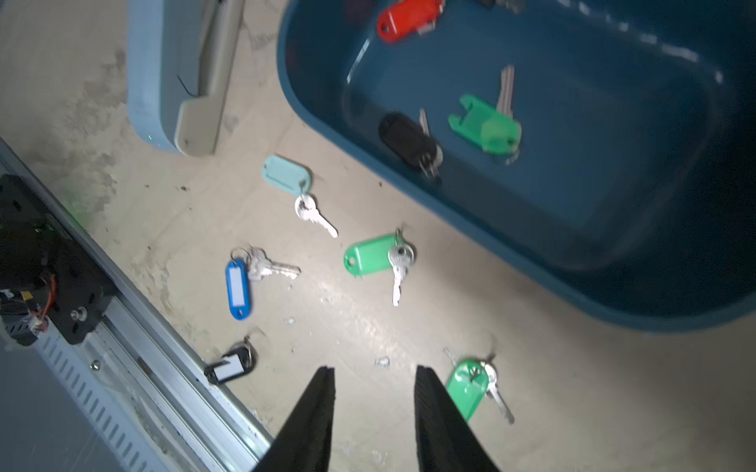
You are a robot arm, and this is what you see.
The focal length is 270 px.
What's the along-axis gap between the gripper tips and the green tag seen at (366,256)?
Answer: 108 mm
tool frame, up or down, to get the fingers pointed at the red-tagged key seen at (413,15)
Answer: up
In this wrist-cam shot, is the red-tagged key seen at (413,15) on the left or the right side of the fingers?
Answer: right
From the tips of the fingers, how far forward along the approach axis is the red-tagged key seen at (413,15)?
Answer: 168 mm
